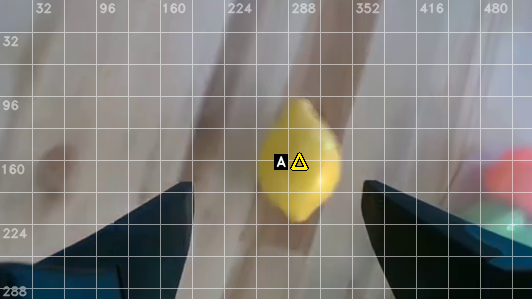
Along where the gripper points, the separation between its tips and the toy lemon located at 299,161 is 5.7 cm.
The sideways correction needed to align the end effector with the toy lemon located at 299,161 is 1.5 cm right.
